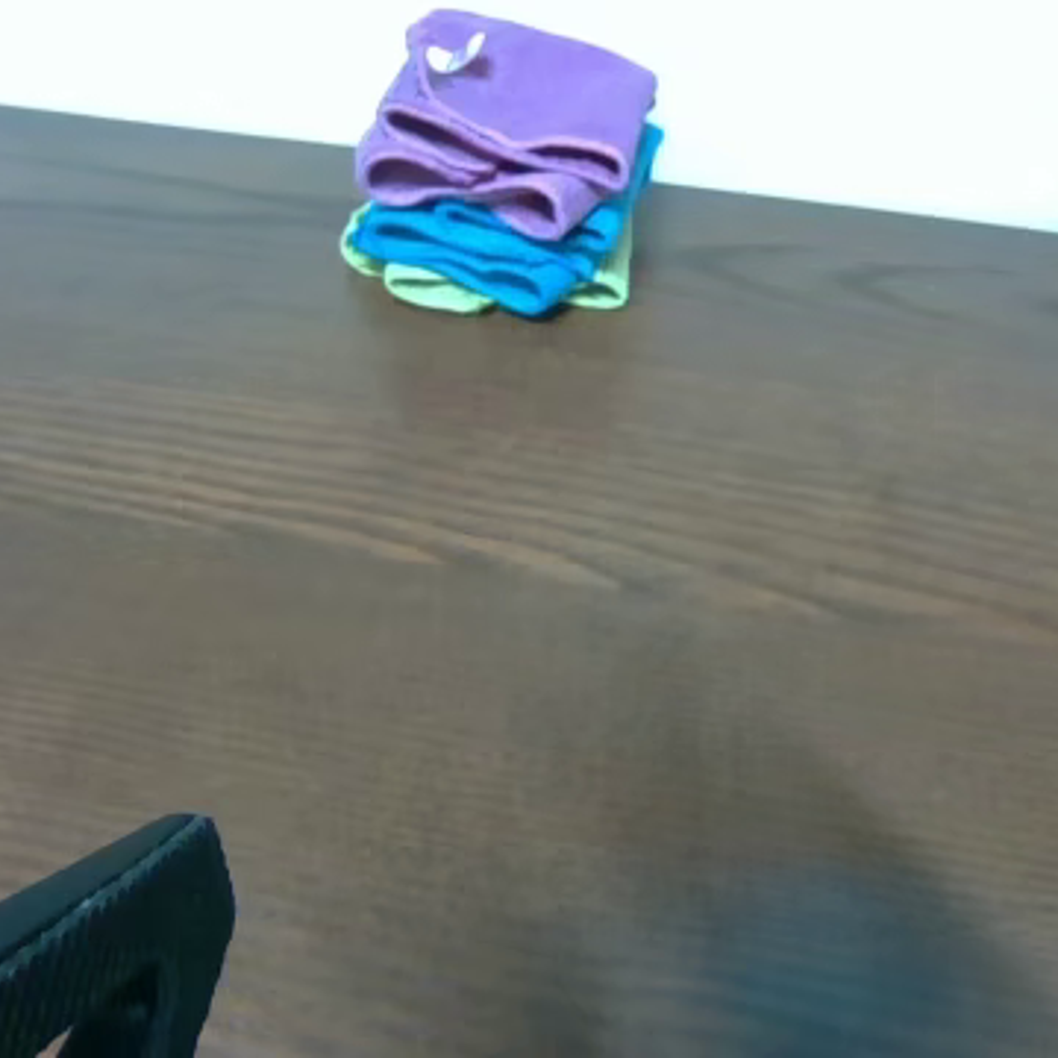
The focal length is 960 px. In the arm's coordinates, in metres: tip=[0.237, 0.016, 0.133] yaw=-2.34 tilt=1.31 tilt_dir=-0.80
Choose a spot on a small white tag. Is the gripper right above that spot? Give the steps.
Small white tag: pixel (448, 60)
Where the gripper would land: below the picture
Offset right in the picture ≈ -0.088 m
Offset up in the picture ≈ 0.393 m
Picture right, in the arm's axes = (cos(yaw), sin(yaw)) = (cos(-2.34), sin(-2.34)) = (-0.696, -0.718)
Picture up, in the arm's axes = (-sin(yaw), cos(yaw)) = (0.718, -0.696)
Move = offset right · picture right + offset up · picture up = -0.088 · (-0.696, -0.718) + 0.393 · (0.718, -0.696) = (0.343, -0.210) m
New position = tip + move = (0.237, 0.016) + (0.343, -0.210) = (0.580, -0.194) m
Distance to move = √(0.343² + (-0.210)²) = 0.402 m
Lined up (within 0.02 m)? 0.402 ≥ 0.02, so no
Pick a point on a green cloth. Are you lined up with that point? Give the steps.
Green cloth: pixel (421, 289)
Where the gripper would land: below the picture
Offset right in the picture ≈ -0.100 m
Offset up in the picture ≈ 0.362 m
Picture right, in the arm's axes = (cos(yaw), sin(yaw)) = (cos(-2.34), sin(-2.34)) = (-0.696, -0.718)
Picture up, in the arm's axes = (-sin(yaw), cos(yaw)) = (0.718, -0.696)
Move = offset right · picture right + offset up · picture up = -0.100 · (-0.696, -0.718) + 0.362 · (0.718, -0.696) = (0.330, -0.180) m
New position = tip + move = (0.237, 0.016) + (0.330, -0.180) = (0.567, -0.164) m
Distance to move = √(0.330² + (-0.180)²) = 0.376 m
Lined up (within 0.02 m)? 0.376 ≥ 0.02, so no
